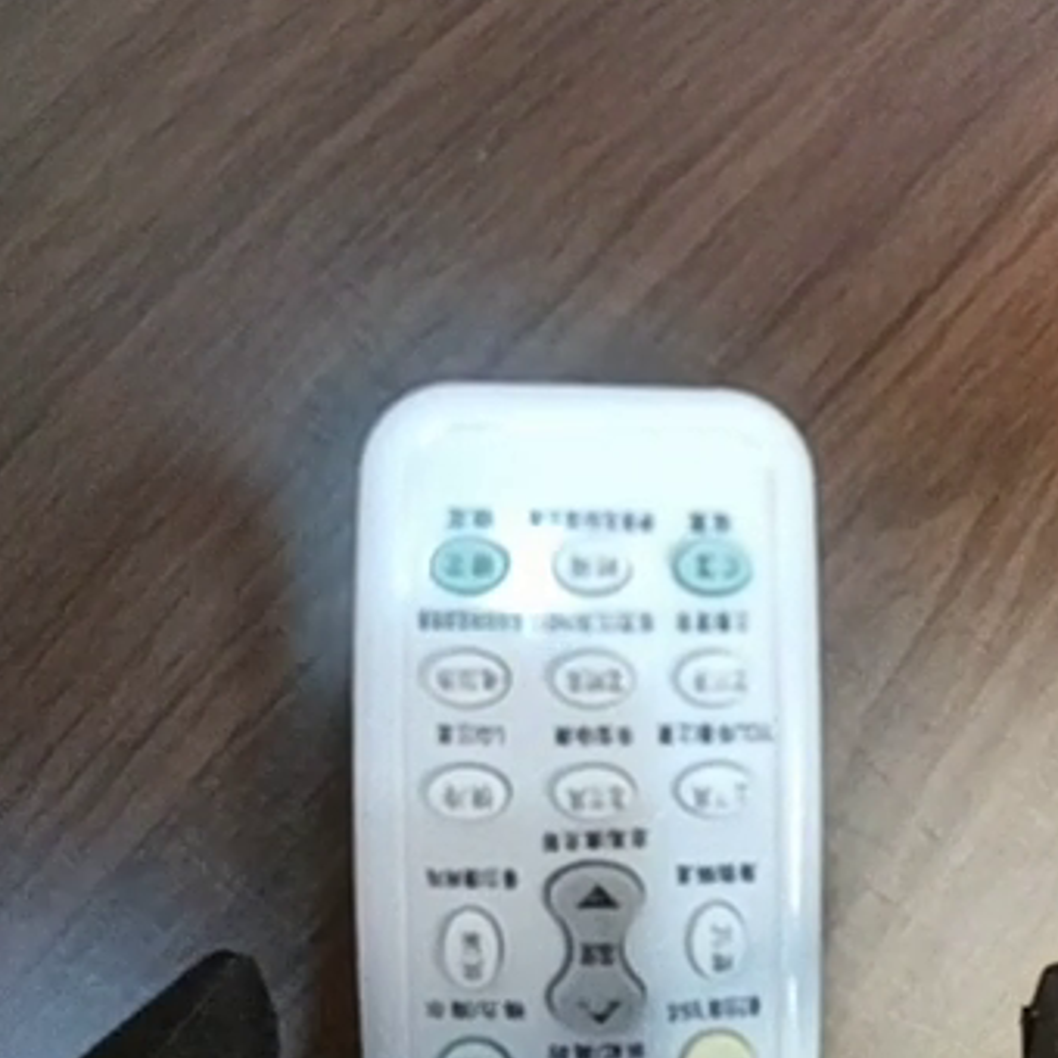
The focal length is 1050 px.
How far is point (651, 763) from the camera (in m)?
0.103
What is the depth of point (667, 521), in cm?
10.9
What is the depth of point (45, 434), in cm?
12.2
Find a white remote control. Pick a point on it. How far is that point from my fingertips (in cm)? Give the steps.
Where the fingertips would meet: pixel (650, 1025), depth: about 9.3 cm
White remote control: pixel (589, 592), depth: about 10.5 cm
Forward = object depth - fingertip depth = 10.5 - 9.3 = 1.2 cm
Right of the fingertips: about -0.6 cm
Down from the fingertips: about -4.2 cm
Total distance = sqrt(forward^2 + right^2 + down^2) = sqrt(1.2^2 + (-0.6)^2 + (-4.2)^2) = 4.4 cm
